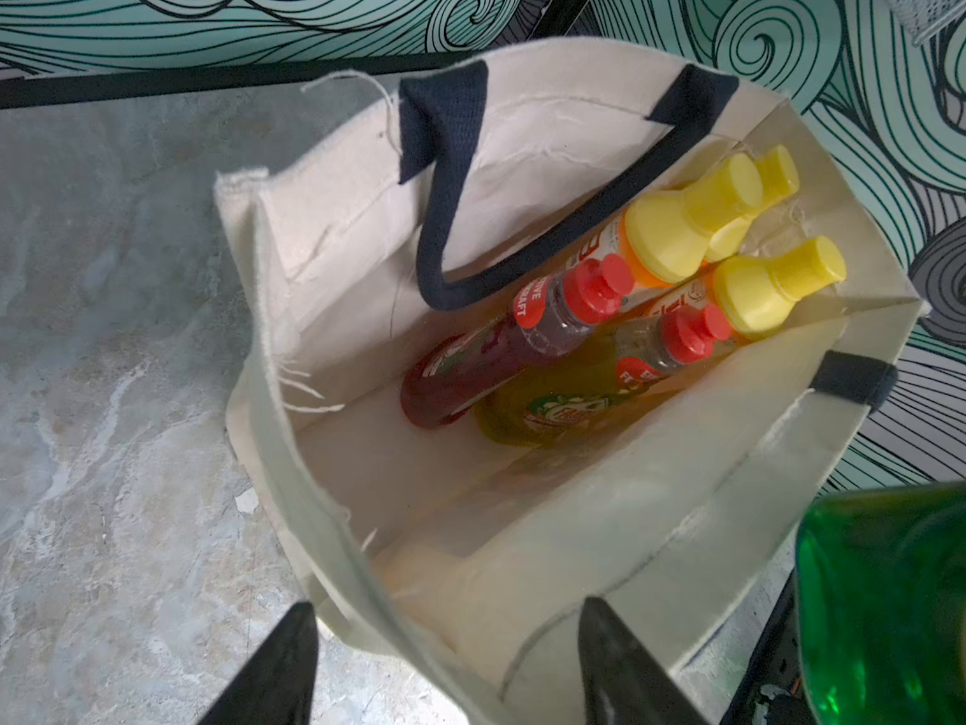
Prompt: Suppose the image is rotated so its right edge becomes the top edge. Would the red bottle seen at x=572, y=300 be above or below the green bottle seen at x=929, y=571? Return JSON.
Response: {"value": "below"}

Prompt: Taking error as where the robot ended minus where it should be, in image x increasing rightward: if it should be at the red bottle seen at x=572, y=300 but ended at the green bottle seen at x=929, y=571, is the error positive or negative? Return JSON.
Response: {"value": "positive"}

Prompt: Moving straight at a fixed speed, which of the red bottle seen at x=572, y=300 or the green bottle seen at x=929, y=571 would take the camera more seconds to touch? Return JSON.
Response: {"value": "the red bottle"}

